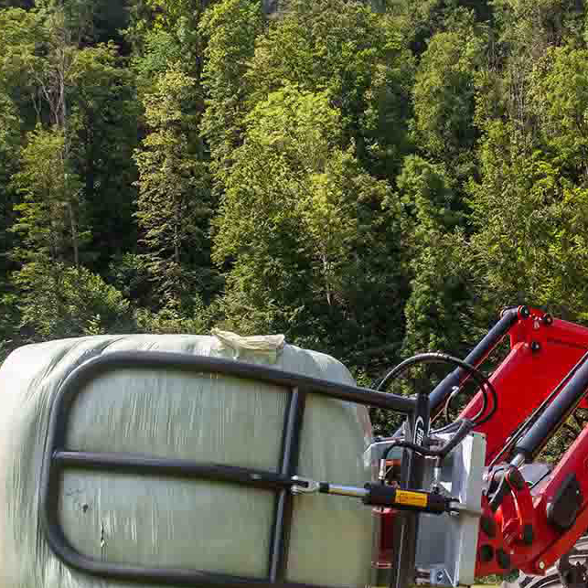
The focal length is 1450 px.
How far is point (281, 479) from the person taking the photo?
204 inches

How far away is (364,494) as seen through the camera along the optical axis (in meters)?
5.36

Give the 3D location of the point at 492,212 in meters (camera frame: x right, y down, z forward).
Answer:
(9.30, -3.81, 67.86)

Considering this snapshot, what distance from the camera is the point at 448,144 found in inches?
3155

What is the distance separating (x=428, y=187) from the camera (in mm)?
72727

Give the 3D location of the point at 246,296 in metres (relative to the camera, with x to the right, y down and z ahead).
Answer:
(-2.16, 0.14, 66.76)

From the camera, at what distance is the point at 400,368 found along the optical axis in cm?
637

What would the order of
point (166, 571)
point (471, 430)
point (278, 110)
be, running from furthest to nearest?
point (278, 110) > point (471, 430) > point (166, 571)

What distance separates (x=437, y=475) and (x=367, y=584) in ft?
1.82

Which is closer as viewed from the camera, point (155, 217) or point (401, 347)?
point (401, 347)

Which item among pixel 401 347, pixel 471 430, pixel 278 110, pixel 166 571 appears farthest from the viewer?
pixel 278 110

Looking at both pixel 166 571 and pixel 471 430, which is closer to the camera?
pixel 166 571

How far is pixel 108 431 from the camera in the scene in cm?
511

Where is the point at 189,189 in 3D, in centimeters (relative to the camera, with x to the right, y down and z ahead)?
(-544, -543, 7714)

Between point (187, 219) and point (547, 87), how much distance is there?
2081cm

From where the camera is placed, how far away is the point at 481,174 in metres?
76.2

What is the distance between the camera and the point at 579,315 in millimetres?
60671

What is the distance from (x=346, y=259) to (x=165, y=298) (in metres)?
9.32

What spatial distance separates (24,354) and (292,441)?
3.45 ft

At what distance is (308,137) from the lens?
73415 mm

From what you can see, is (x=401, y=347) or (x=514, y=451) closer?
(x=514, y=451)

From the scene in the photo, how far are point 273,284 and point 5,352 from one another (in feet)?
41.2

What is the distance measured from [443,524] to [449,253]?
60129 millimetres
